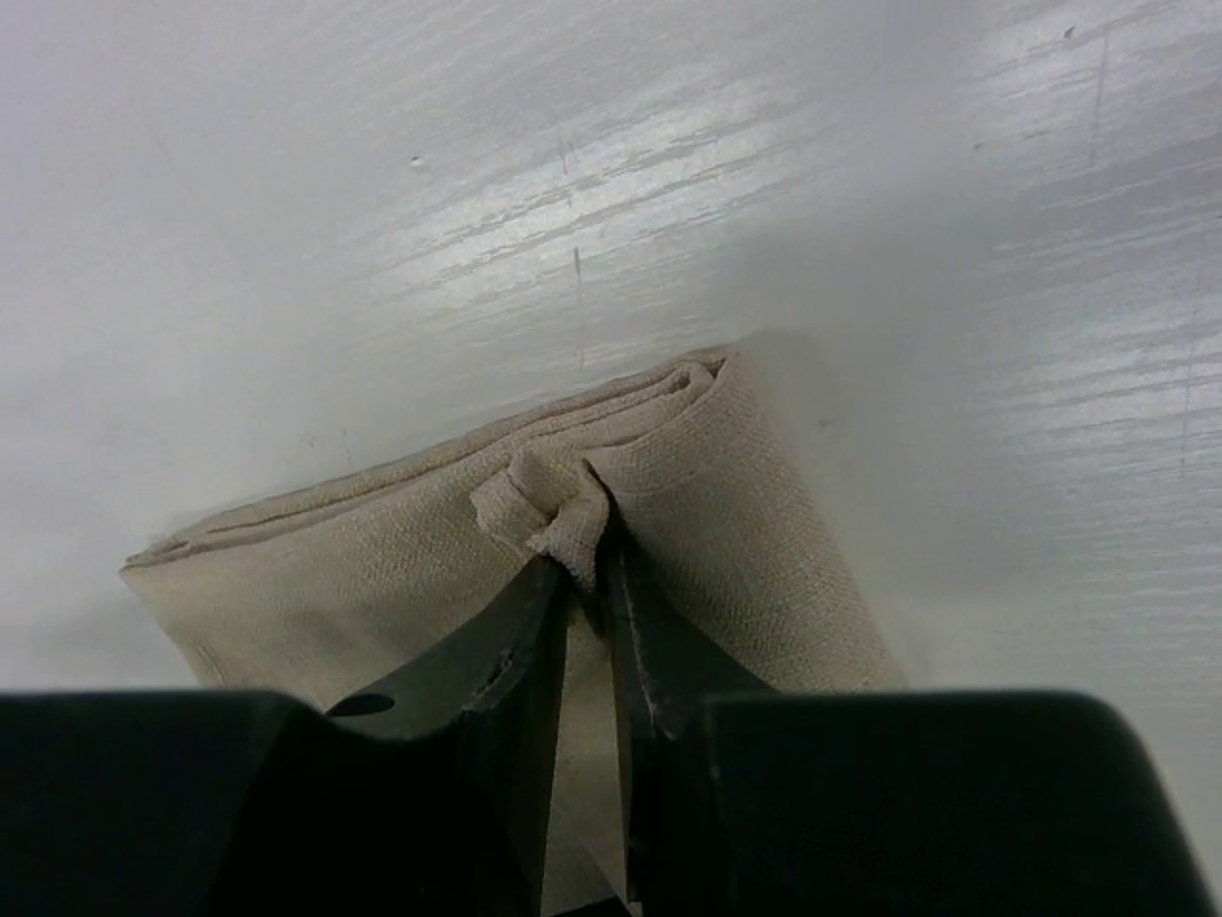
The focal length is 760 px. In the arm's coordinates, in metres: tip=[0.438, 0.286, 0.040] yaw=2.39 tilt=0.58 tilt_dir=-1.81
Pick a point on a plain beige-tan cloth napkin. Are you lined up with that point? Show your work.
Plain beige-tan cloth napkin: pixel (302, 593)
Going straight down, the gripper lands at: (588, 561)
Error right in the picture ≈ -0.072 m
Error up in the picture ≈ -0.019 m
Picture right, in the arm's axes = (cos(yaw), sin(yaw)) = (cos(2.39), sin(2.39)) = (-0.731, 0.683)
Picture up, in the arm's axes = (-sin(yaw), cos(yaw)) = (-0.683, -0.731)
Move = error right × picture right + error up × picture up = -0.072 × (-0.731, 0.683) + (-0.019) × (-0.683, -0.731) = (0.066, -0.035) m
New position = tip + move = (0.438, 0.286) + (0.066, -0.035) = (0.504, 0.251) m
Distance to move = √(0.066² + (-0.035)²) = 0.075 m
Lined up (within 0.02 m)? 0.075 ≥ 0.02, so no
